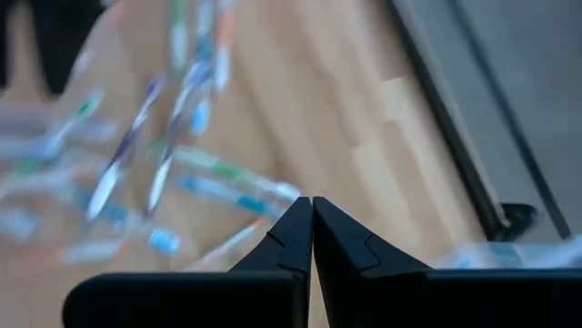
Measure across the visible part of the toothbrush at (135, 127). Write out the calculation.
Actual span ≈ 18.0 cm
Edge pixels: (88, 220), (161, 78)
Span in pixels = √((161 − 88)² + (220 − 78)²) = 160 px
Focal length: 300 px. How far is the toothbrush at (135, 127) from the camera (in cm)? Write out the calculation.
Distance = focal length × actual span ÷ span in pixels = 300 × 18.0 ÷ 160 = 33.8 cm
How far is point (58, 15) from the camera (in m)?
0.187
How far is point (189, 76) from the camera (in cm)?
36.2
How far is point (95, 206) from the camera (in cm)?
30.7
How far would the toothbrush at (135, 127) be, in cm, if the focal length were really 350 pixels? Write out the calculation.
Distance = focal length × actual span ÷ span in pixels = 350 × 18.0 ÷ 160 = 39.4 cm
